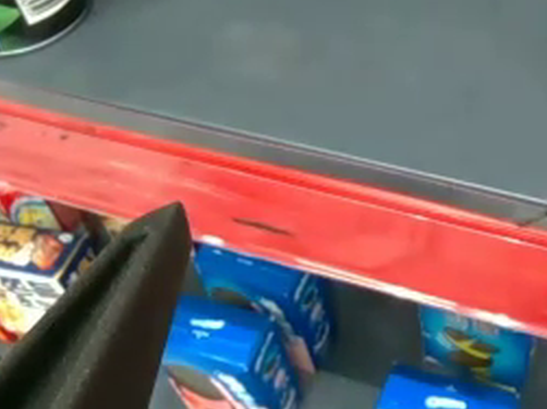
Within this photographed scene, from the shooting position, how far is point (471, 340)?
0.547 metres

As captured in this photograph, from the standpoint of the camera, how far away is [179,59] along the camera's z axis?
320 mm

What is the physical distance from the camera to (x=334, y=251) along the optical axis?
27.1 centimetres

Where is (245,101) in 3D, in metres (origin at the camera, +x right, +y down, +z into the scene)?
(-0.010, -0.041, 0.295)

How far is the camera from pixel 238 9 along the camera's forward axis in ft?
1.101

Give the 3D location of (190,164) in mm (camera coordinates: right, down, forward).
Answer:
(-30, -15, 289)

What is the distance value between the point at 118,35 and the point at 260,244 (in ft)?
0.398

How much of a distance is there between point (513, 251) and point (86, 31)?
0.220m

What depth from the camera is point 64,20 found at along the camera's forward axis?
34.5 cm

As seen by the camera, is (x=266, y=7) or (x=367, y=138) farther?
(x=266, y=7)

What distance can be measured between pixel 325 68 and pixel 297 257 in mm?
79

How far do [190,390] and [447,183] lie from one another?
1.223 feet

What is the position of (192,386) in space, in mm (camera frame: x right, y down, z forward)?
(-59, 138, 553)

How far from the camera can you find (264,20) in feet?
1.073

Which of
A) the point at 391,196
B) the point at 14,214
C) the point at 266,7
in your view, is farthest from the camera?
the point at 14,214

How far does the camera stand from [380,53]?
11.68 inches

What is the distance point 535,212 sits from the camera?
22.9 cm

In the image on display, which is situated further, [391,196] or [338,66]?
[338,66]

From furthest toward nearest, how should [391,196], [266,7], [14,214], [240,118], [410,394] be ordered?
1. [14,214]
2. [410,394]
3. [266,7]
4. [240,118]
5. [391,196]

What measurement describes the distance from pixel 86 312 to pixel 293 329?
1.525 feet

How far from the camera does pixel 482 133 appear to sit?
10.01 inches

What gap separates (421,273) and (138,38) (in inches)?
6.66

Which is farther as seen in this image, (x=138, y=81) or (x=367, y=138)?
(x=138, y=81)
